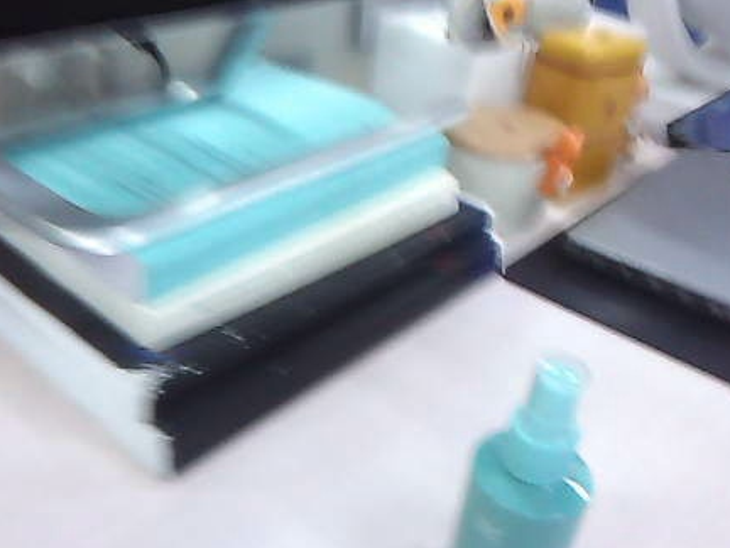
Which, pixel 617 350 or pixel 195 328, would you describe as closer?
pixel 195 328

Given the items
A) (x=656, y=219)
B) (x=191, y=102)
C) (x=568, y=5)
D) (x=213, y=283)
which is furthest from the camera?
(x=568, y=5)

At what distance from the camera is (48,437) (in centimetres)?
38.1

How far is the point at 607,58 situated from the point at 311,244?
324mm

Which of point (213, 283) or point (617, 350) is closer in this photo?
point (213, 283)

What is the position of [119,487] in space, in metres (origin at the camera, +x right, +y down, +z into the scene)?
(-0.115, 0.101, 0.358)

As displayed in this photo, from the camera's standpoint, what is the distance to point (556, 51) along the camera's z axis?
626 millimetres

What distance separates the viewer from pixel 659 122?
796mm

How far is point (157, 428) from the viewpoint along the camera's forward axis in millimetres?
354

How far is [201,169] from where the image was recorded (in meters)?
0.429

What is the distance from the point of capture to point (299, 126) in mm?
499

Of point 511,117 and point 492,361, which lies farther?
point 511,117

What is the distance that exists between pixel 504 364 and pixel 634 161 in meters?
0.386

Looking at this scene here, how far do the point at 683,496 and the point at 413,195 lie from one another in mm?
238

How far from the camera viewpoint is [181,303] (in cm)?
37.6

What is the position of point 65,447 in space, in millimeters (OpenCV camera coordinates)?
(-148, 85, 376)

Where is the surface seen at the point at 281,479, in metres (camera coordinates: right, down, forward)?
(-0.041, 0.100, 0.371)

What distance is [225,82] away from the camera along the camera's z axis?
20.81 inches

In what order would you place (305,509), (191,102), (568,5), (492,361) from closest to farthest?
(305,509) < (492,361) < (191,102) < (568,5)

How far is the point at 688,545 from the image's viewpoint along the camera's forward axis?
14.15 inches

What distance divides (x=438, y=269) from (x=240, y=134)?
0.153 m

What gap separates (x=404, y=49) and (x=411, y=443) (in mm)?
382

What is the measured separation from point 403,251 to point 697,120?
0.205 m
